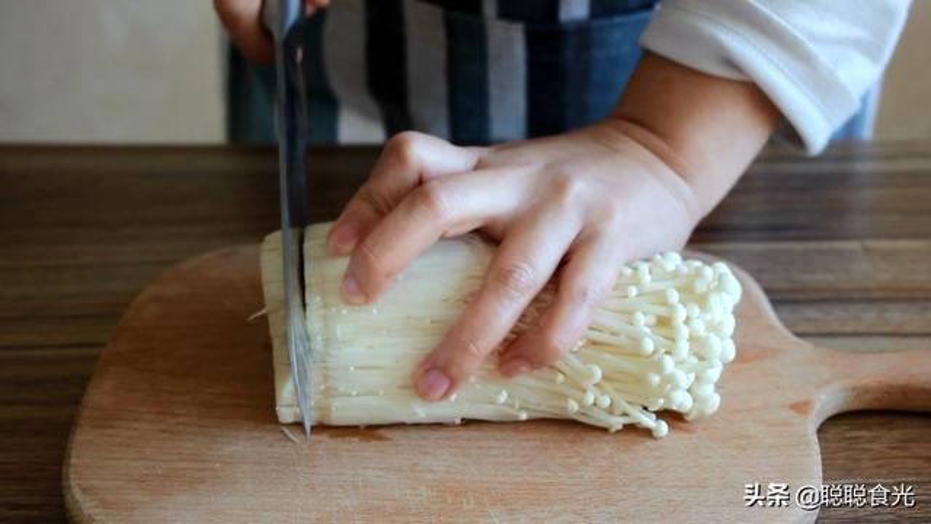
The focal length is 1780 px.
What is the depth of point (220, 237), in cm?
69.5
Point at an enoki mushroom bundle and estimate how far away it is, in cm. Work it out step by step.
Pixel: (581, 386)
Opposite edges: (271, 334), (733, 351)
Span in pixels = √((733 − 271)² + (351 − 334)²) = 462 px
Actual span ≈ 15.0 cm
Depth = focal length × actual span / span in pixels = 1780 × 15.0 / 462 = 57.8 cm
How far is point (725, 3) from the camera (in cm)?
59.0
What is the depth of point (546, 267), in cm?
56.7
